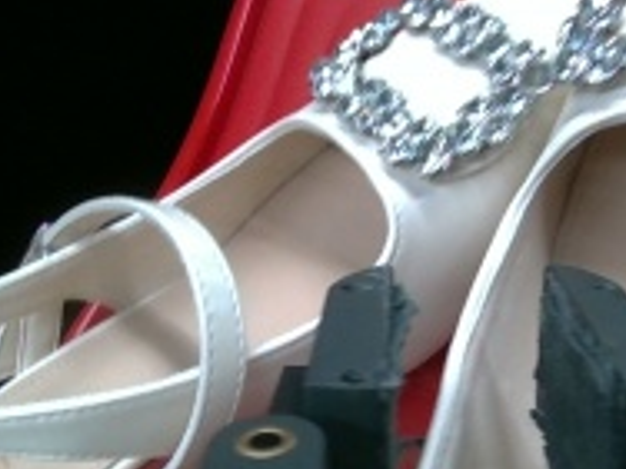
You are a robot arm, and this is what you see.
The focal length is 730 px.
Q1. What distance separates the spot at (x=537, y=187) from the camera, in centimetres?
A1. 14.3 cm

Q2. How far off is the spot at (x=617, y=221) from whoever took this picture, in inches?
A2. 5.9 in

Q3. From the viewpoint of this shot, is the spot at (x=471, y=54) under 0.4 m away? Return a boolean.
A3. true

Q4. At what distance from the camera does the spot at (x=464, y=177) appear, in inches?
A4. 5.9 in

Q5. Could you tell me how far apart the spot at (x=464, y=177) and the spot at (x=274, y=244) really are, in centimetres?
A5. 6.7 cm

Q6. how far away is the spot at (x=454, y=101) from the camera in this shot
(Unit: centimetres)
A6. 15.7 cm

